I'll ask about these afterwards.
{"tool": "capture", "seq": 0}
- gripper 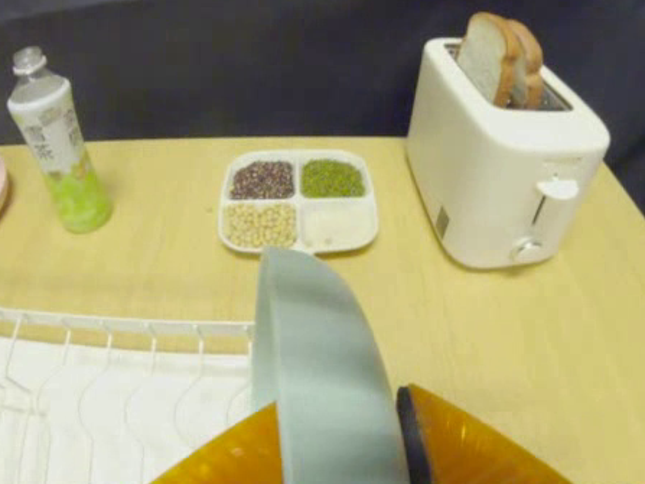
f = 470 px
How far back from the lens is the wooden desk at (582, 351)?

358 mm

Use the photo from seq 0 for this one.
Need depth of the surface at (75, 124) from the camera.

377 mm

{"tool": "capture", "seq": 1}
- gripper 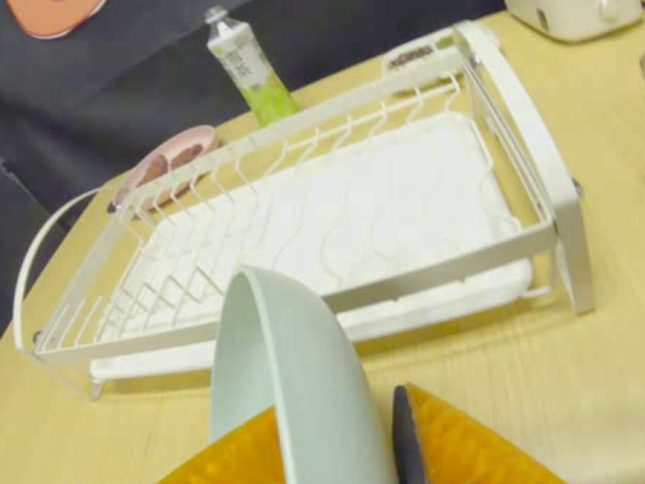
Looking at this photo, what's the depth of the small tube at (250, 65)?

549 mm

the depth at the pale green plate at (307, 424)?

95 mm

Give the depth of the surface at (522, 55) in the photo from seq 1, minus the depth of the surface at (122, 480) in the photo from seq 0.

183 mm

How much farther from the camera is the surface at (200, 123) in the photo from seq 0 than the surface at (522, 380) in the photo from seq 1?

440 mm

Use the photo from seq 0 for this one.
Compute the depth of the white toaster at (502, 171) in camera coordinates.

336 mm

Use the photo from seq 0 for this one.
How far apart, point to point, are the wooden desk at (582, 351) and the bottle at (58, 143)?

514 mm

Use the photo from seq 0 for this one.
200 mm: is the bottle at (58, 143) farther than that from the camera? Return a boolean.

True

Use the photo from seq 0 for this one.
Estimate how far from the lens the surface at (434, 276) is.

432 mm

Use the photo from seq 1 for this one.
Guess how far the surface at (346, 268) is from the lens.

330 mm

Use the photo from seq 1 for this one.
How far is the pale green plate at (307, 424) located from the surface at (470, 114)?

384 mm

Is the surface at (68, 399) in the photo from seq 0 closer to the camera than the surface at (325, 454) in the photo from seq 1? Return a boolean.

False

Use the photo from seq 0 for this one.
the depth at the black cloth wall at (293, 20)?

539 mm

